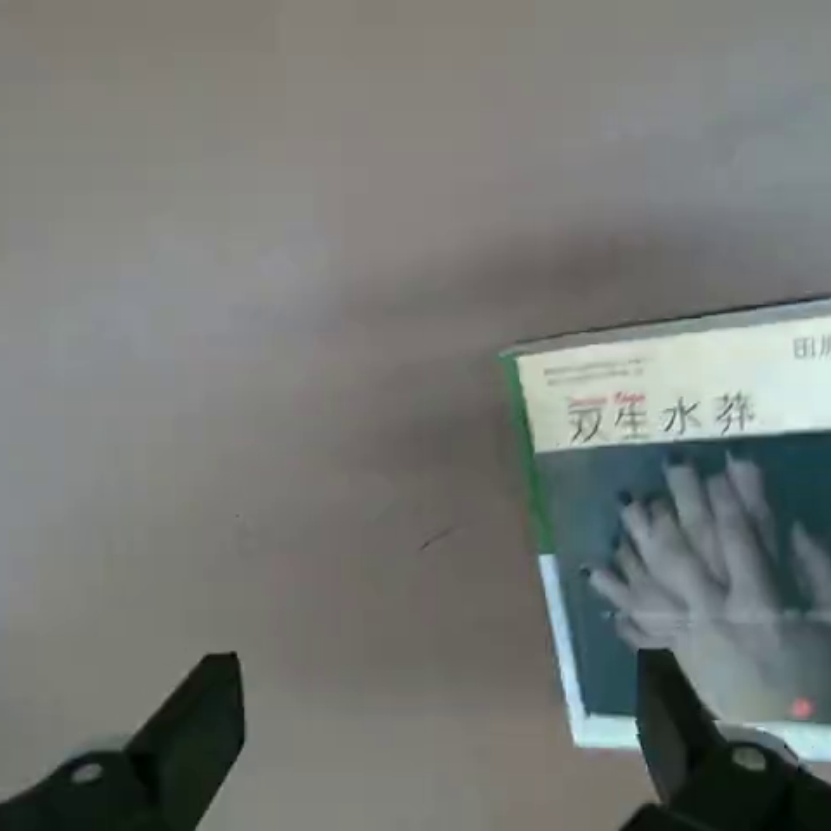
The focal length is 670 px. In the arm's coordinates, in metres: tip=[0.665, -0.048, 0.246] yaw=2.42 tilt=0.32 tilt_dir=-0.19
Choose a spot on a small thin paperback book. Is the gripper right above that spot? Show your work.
Small thin paperback book: at (731, 556)
Going straight down, the gripper lands at: (570, 428)
Offset right in the image ≈ 0.081 m
Offset up in the image ≈ -0.060 m
Image right, in the arm's axes = (cos(yaw), sin(yaw)) = (cos(2.42), sin(2.42)) = (-0.751, 0.661)
Image up, in the arm's axes = (-sin(yaw), cos(yaw)) = (-0.661, -0.751)
Move = offset right · image right + offset up · image up = 0.081 · (-0.751, 0.661) + (-0.060) · (-0.661, -0.751) = (-0.021, 0.099) m
Goal = tip + move = (0.665, -0.048) + (-0.021, 0.099) = (0.644, 0.051) m
Distance to move = √((-0.021)² + 0.099²) = 0.101 m
Lined up (within 0.02 m)? 0.101 ≥ 0.02, so no
